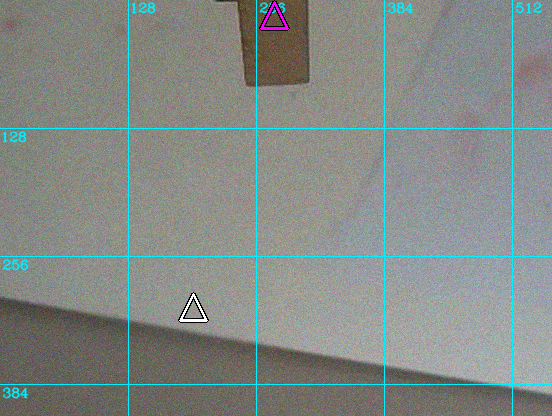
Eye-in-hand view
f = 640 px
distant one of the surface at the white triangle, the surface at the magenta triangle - the surface at the white triangle
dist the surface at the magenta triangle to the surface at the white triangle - 262 millimetres
